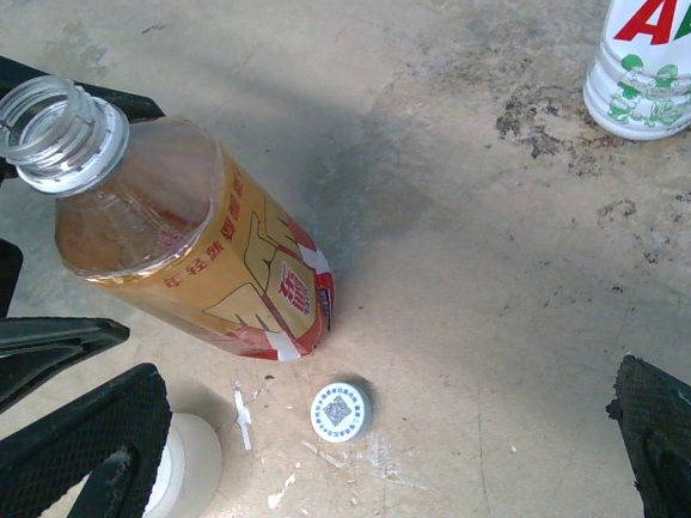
Q: Advancing 5 centimetres: do the gripper fingertips stop short of the tiny white cap @ (341, 410)? Return a boolean.
A: True
Q: With respect to the pale grey cap @ (191, 461), is the tiny white cap @ (341, 410) on the right or the left as seen in the photo?
A: Right.
Q: Is the amber bottle @ (191, 255) on the right-hand or left-hand side of the tiny white cap @ (341, 410) in this picture?
A: Left.
Q: If the robot picked up the amber bottle @ (191, 255) and carried it to the tiny white cap @ (341, 410), would that object end up farther from the camera or closer to it than where it started?
A: Farther.
Q: i need to know: does the amber bottle @ (191, 255) go farther from the camera or closer to the camera when it's moved to the pale grey cap @ (191, 461)?
A: Farther.
Q: quick one: in the image, would the tiny white cap @ (341, 410) go down or up to get to the amber bottle @ (191, 255)?
A: Up.
